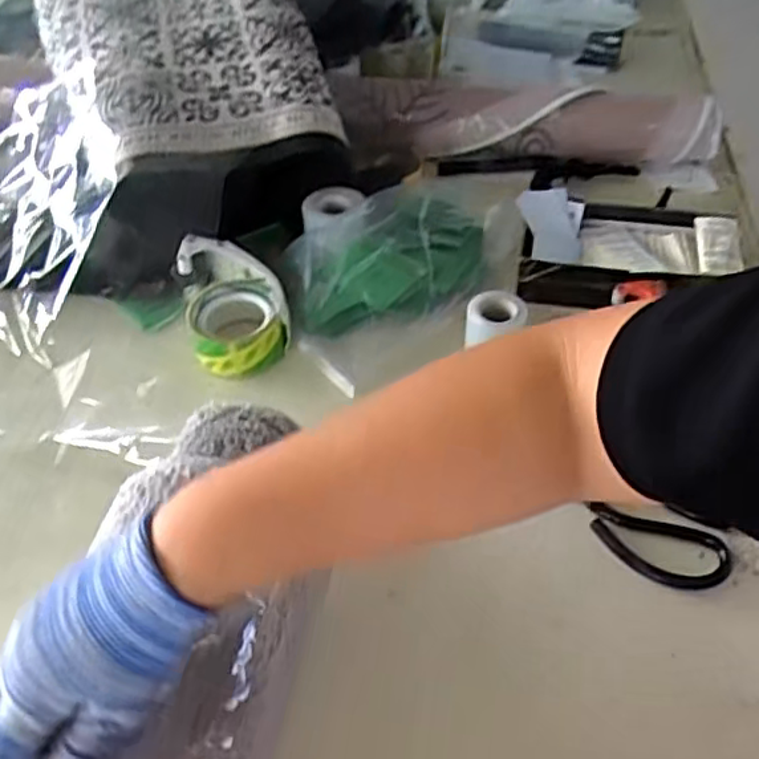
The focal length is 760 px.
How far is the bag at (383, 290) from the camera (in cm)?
78.3
